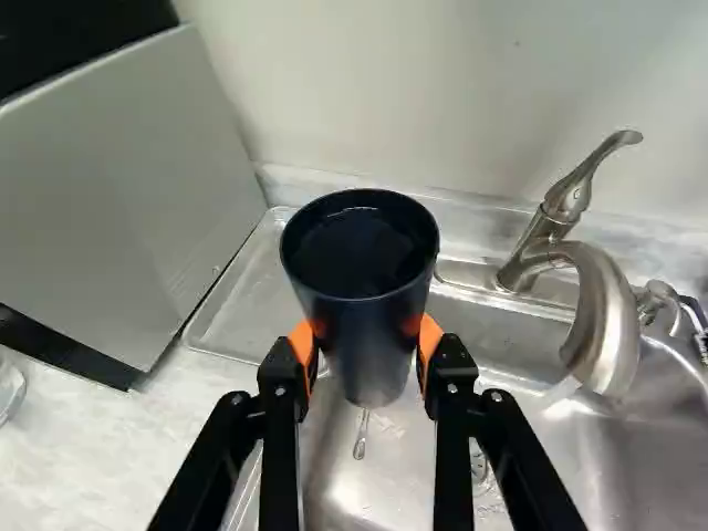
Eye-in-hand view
Query: How far is the drip located at (361, 434) from the tap located at (604, 315)?
Result: 45.6 cm
Query: Range to the drip located at (361, 434)?
Result: 51.1 cm
Query: Taking depth into account, what's the distance between pixel (409, 446) and pixel (196, 451)?
Result: 50.2 cm
Query: What is the depth value of the tap located at (604, 315)?
Result: 19.9 cm
